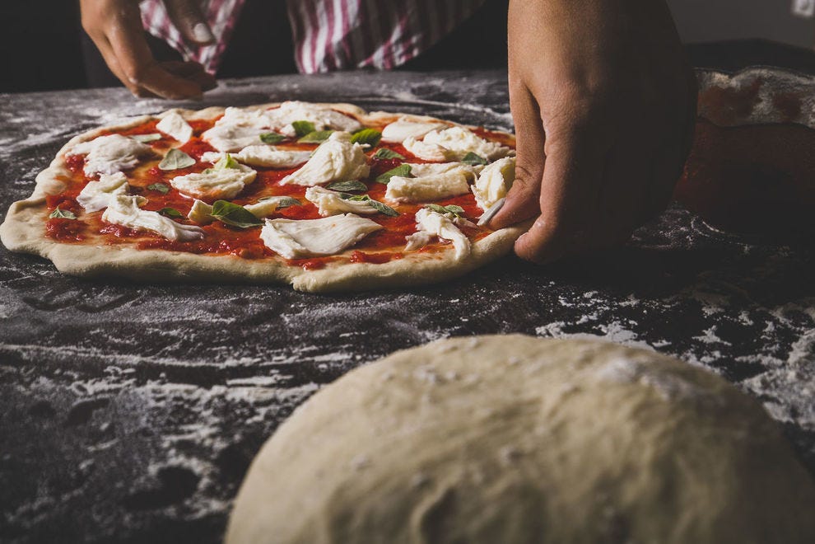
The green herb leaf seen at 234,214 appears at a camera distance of 63.7 cm.
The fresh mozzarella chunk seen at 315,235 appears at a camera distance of 61.7 cm.
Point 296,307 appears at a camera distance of 56.7 cm.
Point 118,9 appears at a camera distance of 83.4 cm.
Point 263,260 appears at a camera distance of 59.5 cm.
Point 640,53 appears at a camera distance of 53.6 cm.
